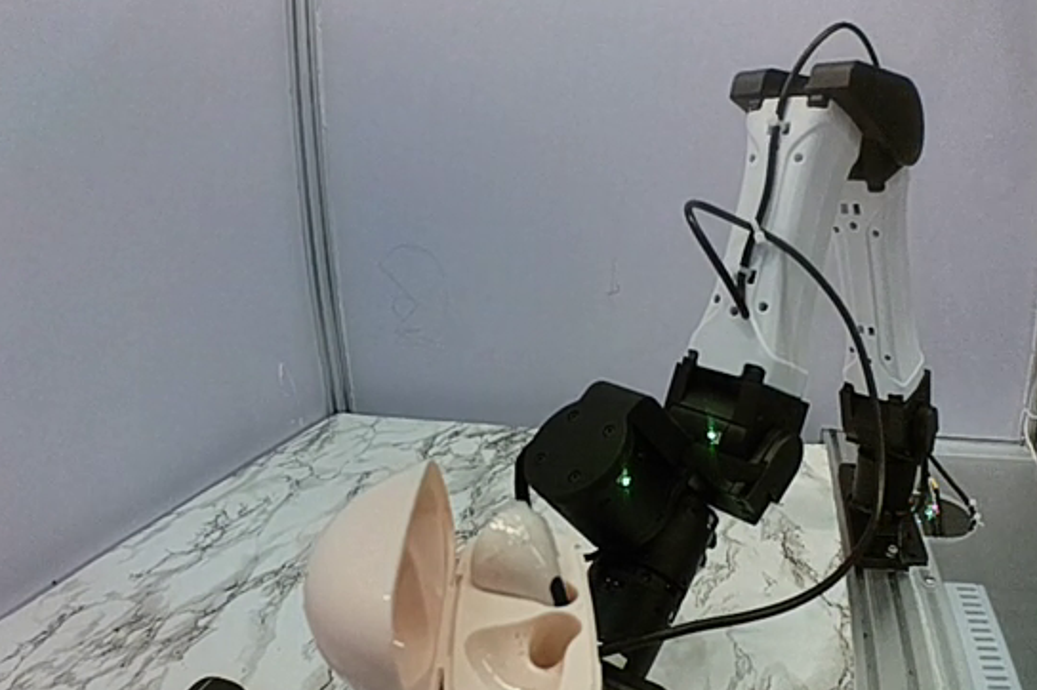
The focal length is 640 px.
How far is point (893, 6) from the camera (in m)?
0.572
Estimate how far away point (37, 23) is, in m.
0.469
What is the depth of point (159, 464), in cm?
69.4
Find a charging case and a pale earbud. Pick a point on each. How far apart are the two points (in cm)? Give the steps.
Charging case: pixel (405, 628), depth ~ 7.5 cm
Pale earbud: pixel (515, 561), depth ~ 9.4 cm
Gap in the image plane ~ 1.4 cm
Depth gap = 9.4 - 7.5 = 1.9 cm
Straight-line distance = sqrt(gap in the image plane**2 + depth gap**2) = sqrt(1.4**2 + 1.9**2) = 2.4 cm
